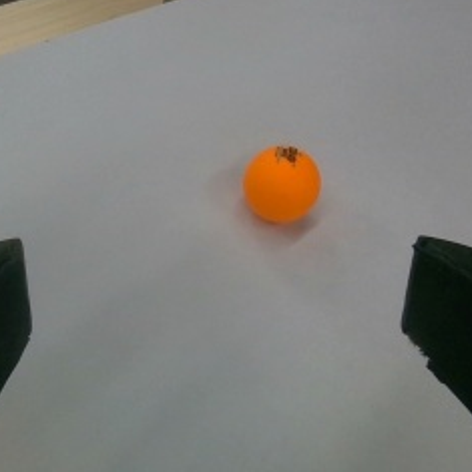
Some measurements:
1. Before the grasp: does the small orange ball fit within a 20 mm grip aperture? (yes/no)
no
